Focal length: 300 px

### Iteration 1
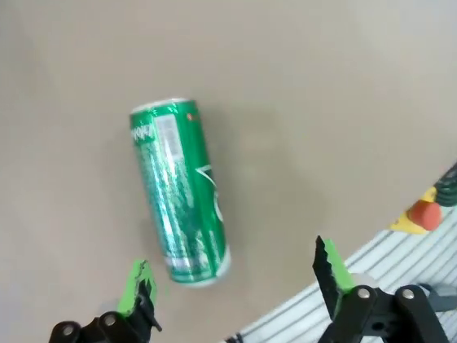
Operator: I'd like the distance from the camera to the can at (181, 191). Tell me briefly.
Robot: Estimated at 198 mm.
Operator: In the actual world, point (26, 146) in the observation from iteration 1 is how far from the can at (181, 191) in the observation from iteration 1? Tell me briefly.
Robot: Close to 162 mm.
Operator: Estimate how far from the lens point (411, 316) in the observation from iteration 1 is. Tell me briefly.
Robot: Approximately 79 mm.

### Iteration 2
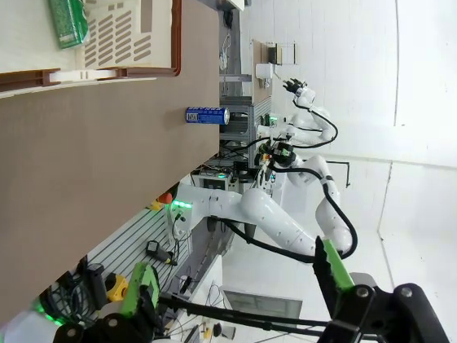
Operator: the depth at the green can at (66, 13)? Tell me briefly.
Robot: Looks like 354 mm.
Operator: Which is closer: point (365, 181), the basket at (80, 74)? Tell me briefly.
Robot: The basket at (80, 74) is closer to the camera.

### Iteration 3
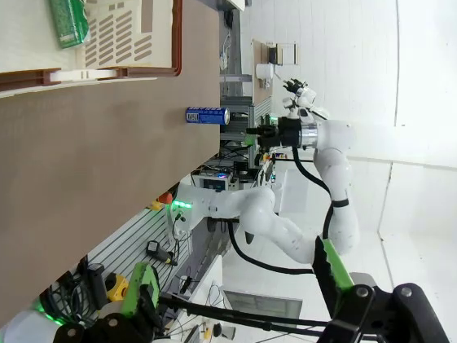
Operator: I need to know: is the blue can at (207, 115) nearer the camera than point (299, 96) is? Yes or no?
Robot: Yes
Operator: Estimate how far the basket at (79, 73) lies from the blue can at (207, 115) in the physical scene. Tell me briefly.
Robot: I get 706 mm.
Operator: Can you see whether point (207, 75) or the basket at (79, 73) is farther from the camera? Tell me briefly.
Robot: The farther one is point (207, 75).
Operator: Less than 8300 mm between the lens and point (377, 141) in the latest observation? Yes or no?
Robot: Yes

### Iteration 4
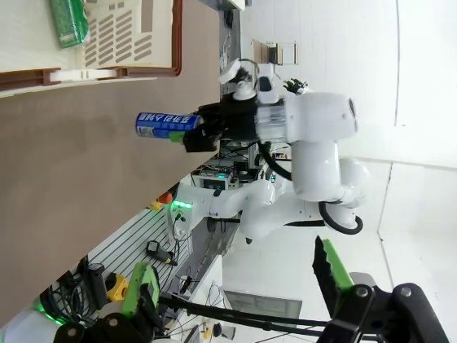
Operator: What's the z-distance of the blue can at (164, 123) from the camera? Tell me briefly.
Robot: The depth is 560 mm.

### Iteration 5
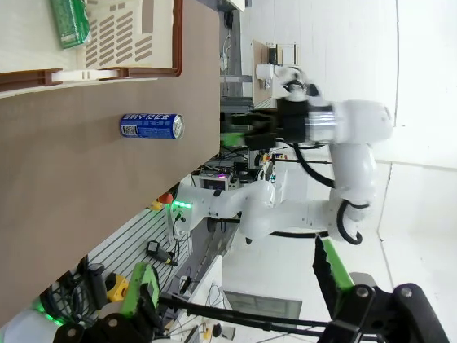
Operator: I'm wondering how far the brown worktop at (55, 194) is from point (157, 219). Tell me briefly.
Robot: Best guess: 639 mm.

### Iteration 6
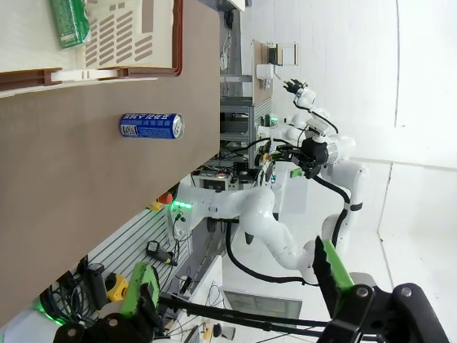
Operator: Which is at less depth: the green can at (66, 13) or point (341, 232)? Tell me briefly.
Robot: The green can at (66, 13) is the nearer one.
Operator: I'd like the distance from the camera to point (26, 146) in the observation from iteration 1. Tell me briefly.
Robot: The depth is 229 mm.
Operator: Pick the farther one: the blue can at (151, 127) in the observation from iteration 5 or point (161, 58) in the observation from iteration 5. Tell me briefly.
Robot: Probably the blue can at (151, 127) in the observation from iteration 5.
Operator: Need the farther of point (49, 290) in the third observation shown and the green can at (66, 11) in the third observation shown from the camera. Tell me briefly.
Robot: I think point (49, 290) in the third observation shown.
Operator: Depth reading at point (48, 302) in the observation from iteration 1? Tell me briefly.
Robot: Somewhere near 245 mm.
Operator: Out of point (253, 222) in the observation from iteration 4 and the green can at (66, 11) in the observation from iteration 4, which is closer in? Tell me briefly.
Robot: It's the green can at (66, 11) in the observation from iteration 4.
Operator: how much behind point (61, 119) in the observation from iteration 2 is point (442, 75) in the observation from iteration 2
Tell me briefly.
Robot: Close to 3063 mm.
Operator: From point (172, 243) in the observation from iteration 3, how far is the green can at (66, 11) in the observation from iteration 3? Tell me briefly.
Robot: I get 1009 mm.
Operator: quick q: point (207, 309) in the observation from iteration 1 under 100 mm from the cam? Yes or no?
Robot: No
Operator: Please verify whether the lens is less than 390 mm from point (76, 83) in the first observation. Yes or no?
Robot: Yes
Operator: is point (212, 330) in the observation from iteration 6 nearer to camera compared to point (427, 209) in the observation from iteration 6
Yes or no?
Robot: Yes
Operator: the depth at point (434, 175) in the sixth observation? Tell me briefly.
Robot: 4035 mm from the camera.
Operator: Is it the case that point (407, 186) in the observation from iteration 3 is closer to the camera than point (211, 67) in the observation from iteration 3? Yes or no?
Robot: No
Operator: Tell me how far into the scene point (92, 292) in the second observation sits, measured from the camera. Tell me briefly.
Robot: 682 mm.
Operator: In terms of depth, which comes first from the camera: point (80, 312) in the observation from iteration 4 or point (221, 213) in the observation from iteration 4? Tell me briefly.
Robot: That would be point (80, 312) in the observation from iteration 4.
